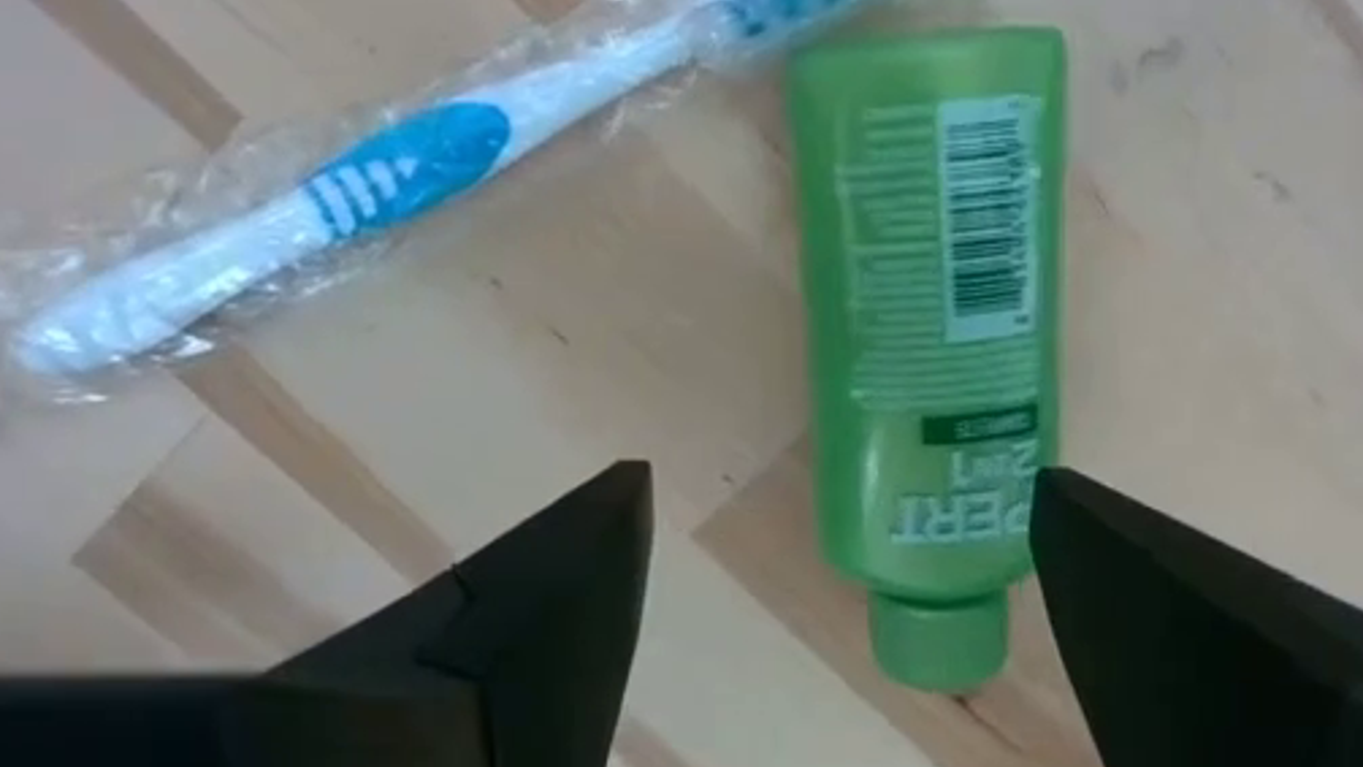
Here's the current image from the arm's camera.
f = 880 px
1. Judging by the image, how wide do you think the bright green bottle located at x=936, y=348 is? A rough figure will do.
About 4 centimeters
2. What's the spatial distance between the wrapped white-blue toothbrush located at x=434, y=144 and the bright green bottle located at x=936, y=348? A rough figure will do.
About 8 centimeters
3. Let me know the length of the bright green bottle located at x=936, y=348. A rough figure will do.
About 10 centimeters
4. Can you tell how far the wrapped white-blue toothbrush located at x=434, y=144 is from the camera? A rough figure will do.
About 13 centimeters
